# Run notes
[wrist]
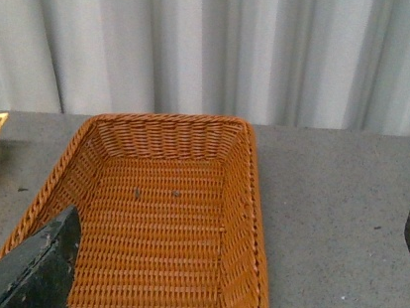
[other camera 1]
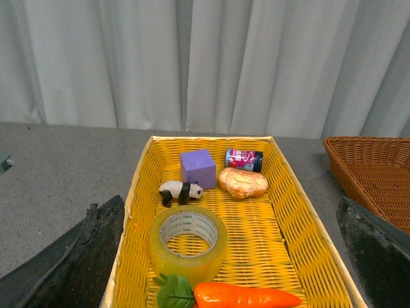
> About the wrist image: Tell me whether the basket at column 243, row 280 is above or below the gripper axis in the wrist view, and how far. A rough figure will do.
down: 23 centimeters
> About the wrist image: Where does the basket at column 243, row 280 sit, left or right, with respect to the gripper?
right
